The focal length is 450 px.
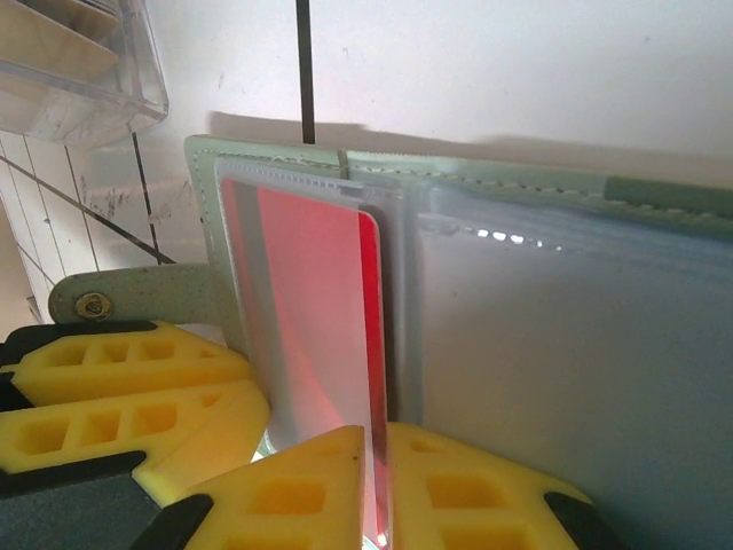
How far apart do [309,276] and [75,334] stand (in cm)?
8.5

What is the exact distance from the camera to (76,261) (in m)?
0.29

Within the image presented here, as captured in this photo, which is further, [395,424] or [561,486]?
[395,424]

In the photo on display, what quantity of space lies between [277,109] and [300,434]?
0.276 ft

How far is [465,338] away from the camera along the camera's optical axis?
0.07 m

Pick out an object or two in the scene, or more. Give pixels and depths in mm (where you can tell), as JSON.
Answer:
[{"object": "red card", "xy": [309, 332], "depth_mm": 107}, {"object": "clear pocket", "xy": [550, 344]}]

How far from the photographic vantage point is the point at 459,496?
0.07 m

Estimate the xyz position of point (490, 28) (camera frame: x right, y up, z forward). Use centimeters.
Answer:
(1.7, 3.4, 6.0)

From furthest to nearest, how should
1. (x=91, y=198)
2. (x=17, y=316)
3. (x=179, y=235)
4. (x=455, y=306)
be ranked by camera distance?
1. (x=17, y=316)
2. (x=91, y=198)
3. (x=179, y=235)
4. (x=455, y=306)

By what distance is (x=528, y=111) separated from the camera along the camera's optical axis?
60 millimetres

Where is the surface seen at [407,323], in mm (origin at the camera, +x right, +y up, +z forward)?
(8, -8, 84)

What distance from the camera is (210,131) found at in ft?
0.40

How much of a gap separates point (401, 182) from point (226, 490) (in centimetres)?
5.5

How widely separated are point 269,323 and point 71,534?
0.204 ft

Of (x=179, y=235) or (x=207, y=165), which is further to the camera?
(x=179, y=235)

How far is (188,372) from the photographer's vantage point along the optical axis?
129 millimetres

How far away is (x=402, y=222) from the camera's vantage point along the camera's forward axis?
0.254 feet

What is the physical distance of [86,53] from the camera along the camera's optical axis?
13.1cm
